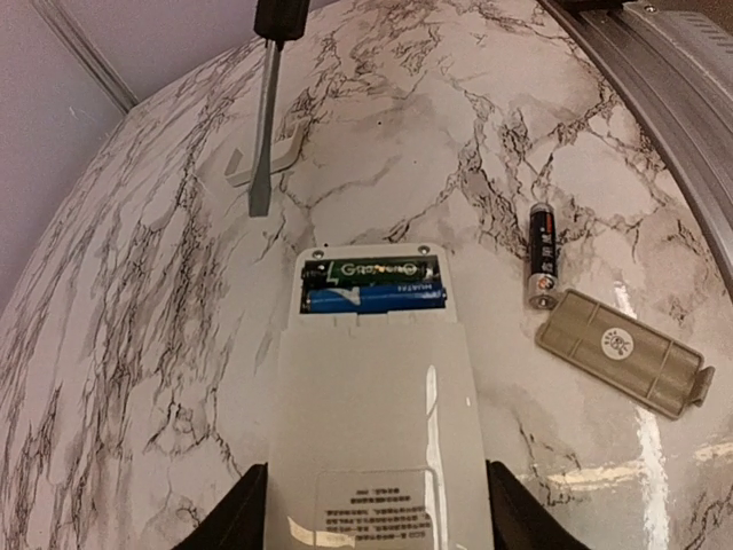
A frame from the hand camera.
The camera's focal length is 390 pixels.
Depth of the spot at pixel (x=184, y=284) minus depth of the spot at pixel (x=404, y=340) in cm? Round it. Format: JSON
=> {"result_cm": 10}
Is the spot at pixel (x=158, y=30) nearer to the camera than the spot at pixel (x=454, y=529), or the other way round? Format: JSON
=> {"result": "spot at pixel (x=454, y=529)"}
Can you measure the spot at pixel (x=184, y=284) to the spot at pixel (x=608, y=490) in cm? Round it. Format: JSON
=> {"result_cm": 23}
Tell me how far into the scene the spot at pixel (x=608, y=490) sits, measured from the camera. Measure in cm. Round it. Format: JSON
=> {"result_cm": 9}
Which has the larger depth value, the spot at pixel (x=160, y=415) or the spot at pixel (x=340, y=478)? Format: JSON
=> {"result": "spot at pixel (x=160, y=415)"}
